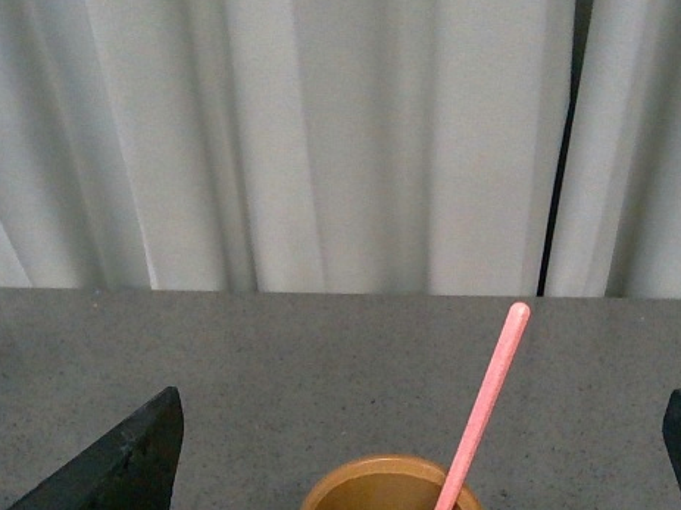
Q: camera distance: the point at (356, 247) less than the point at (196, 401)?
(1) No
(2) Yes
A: 1
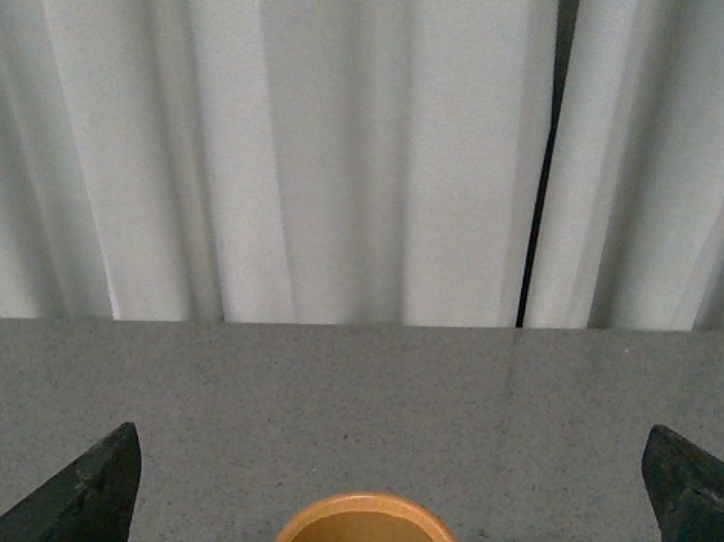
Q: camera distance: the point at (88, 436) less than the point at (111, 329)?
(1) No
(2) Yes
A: 2
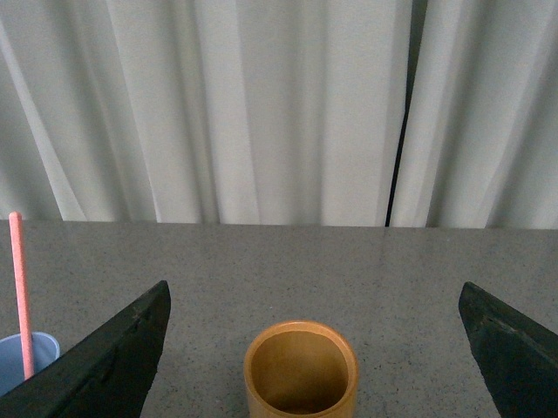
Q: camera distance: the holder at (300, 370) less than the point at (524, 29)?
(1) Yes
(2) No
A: 1
